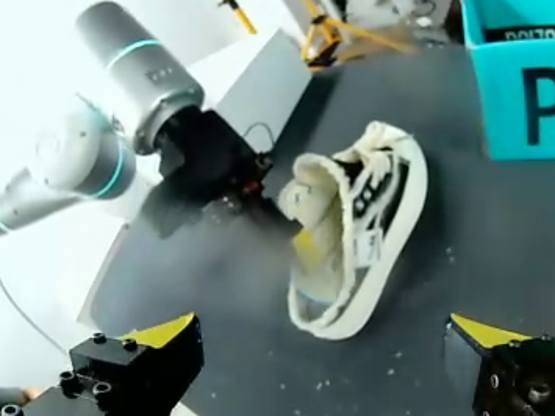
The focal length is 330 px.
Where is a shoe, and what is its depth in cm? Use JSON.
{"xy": [357, 199], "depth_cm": 30.5}
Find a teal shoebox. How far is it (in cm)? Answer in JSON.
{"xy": [522, 14], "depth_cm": 40.1}
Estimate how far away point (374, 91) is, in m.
0.551
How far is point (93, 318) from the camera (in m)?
0.593
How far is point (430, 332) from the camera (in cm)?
28.3
